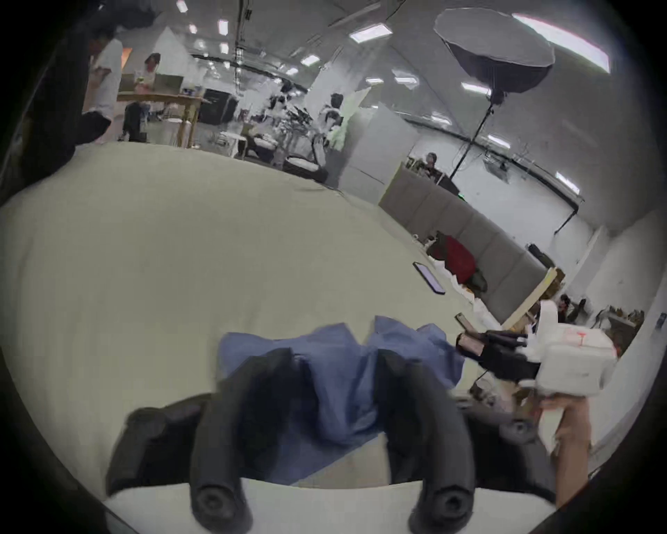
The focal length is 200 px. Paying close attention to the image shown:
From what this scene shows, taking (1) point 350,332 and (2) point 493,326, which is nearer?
(1) point 350,332

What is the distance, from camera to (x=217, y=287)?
24.3 cm

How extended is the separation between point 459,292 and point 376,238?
1.429 feet

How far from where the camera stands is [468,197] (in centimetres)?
532.9

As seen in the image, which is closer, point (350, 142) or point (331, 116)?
point (331, 116)

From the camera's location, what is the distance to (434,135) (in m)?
5.772

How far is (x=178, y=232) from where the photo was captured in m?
0.275

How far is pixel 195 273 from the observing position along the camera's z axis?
9.43 inches

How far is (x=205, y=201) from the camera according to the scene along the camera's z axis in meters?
0.390

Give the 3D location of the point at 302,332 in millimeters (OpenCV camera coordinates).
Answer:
(-43, 87, 256)

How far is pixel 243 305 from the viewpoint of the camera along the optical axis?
0.244 m

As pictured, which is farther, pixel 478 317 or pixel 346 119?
pixel 346 119

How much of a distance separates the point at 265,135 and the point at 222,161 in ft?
10.296

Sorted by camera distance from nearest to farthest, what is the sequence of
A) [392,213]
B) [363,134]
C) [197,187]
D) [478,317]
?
[197,187] → [478,317] → [392,213] → [363,134]

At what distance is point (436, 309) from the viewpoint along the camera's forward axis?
1.685 ft

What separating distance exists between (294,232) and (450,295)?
1.960ft

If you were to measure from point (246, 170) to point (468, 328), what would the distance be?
998 millimetres

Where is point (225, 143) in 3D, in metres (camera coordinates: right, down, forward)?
(-2.112, -2.435, 2.989)

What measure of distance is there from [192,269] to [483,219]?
44.59 inches

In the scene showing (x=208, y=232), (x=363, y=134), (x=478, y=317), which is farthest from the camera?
(x=363, y=134)

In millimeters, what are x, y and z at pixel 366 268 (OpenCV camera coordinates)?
(84, 1, 502)

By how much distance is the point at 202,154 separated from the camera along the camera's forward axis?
0.643 m

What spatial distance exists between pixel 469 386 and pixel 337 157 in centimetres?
369.0
